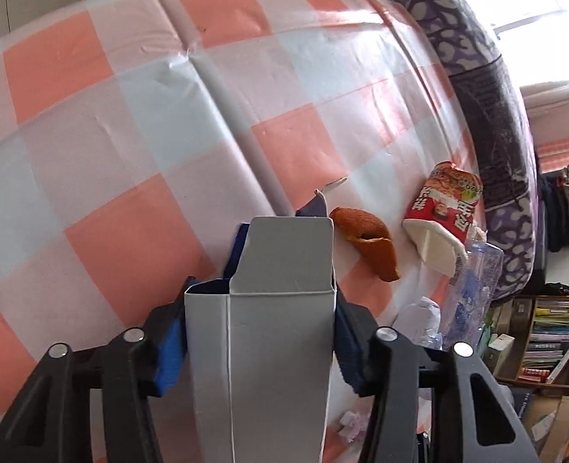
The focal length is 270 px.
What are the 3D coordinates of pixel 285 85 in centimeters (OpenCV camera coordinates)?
(0.2, -9.2, 15.5)

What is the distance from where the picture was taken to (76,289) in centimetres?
9.4

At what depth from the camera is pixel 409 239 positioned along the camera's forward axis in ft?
0.758

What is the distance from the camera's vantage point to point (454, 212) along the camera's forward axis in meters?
0.205

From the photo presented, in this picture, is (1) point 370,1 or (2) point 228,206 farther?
(1) point 370,1

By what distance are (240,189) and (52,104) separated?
0.109 m

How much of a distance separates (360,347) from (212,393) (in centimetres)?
5.5

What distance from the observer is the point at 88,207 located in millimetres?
97

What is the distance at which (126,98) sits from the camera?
10.3 centimetres

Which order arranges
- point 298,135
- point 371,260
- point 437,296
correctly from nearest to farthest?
point 298,135
point 371,260
point 437,296

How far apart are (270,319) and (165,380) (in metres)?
0.042

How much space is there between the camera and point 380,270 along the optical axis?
0.191 metres

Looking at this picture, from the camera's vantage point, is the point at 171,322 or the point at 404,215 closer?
the point at 171,322

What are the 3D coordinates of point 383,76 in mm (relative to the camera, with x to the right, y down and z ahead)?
(98, -145, 216)

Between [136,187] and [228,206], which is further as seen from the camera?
[228,206]

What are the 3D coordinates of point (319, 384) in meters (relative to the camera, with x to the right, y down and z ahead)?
(0.015, 0.058, 0.091)

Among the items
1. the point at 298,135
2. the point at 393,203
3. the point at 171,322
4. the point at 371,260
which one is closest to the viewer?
the point at 171,322

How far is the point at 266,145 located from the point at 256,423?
13.8 centimetres

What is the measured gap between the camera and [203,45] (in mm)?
123

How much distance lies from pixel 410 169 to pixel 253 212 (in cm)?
17.1

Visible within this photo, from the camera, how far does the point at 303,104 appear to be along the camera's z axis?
16.3 cm

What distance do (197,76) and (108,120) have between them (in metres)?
0.053

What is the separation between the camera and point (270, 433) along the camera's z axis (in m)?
0.085
